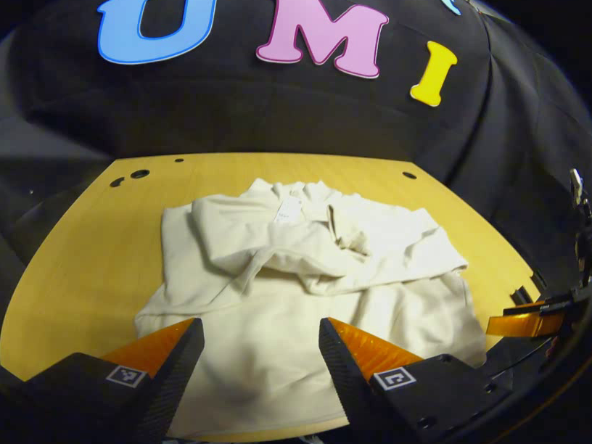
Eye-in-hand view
The segment joining point column 87, row 179 and the wooden table seen at column 92, row 260 has a length of 0.475 metres.
In this image, the depth of point column 199, row 330 is roughly 0.120 metres.
The range from the camera to the wooden table seen at column 92, row 260 is 0.265 metres.
The distance separating point column 99, row 326 and the cream long-sleeved garment seen at column 302, row 294 is roughly 0.275 metres.
Of the two, point column 87, row 179 and the cream long-sleeved garment seen at column 302, row 294, the farther is point column 87, row 179.
Comparing point column 325, row 80 and point column 166, row 212, the smaller distance from the camera belongs to point column 166, row 212.
Point column 99, row 326 has a depth from the camera of 0.184 metres.
